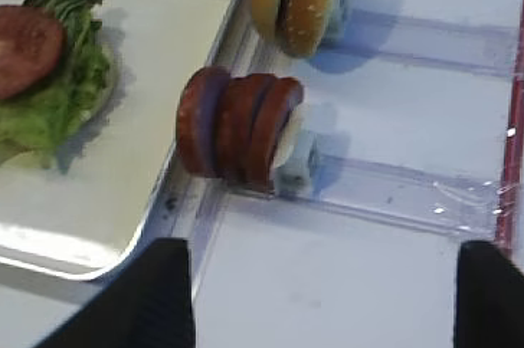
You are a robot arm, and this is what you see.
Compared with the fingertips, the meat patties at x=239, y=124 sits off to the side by 4 centimetres to the left.
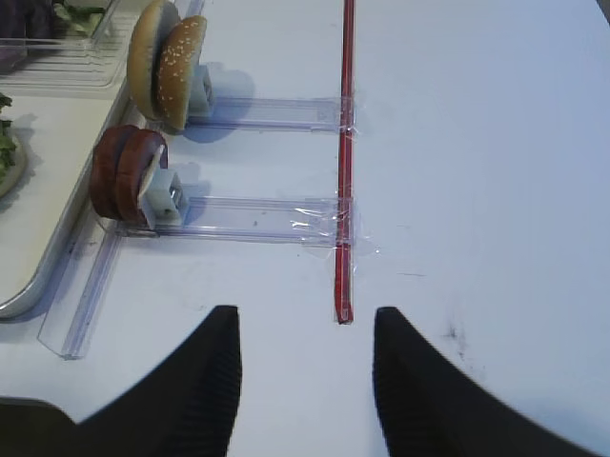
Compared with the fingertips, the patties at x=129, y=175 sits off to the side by 11 centimetres to the left.
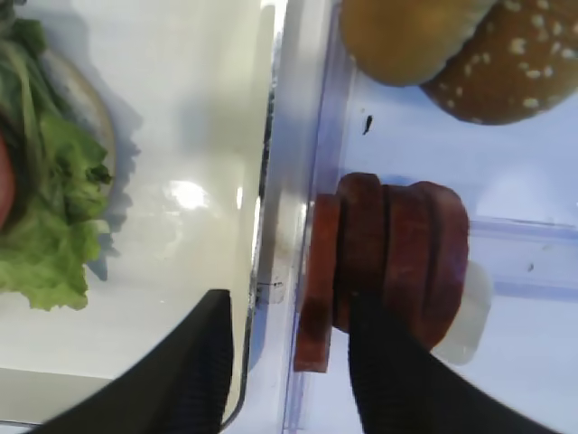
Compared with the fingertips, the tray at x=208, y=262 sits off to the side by 4 centimetres to the left.
